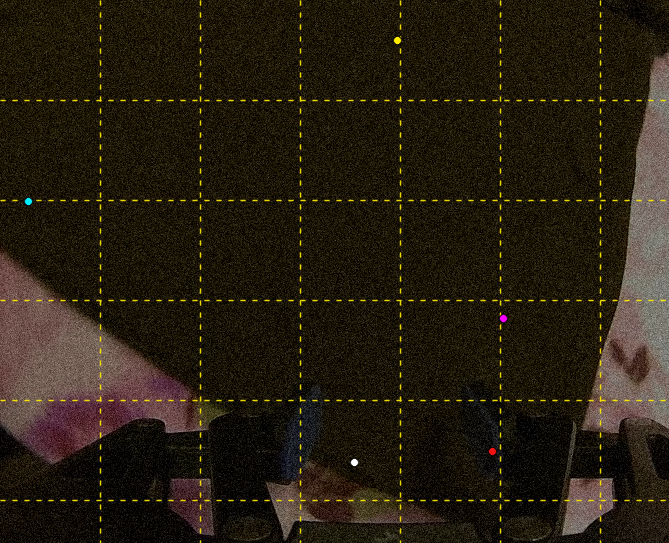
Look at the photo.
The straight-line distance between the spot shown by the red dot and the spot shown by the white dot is 8 centimeters.
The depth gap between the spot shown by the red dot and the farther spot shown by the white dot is 7 centimeters.
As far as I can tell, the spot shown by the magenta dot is 18 centimeters from the camera.
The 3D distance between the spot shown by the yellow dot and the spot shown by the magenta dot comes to 14 centimeters.
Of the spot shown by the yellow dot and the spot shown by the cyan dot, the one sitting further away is the spot shown by the yellow dot.
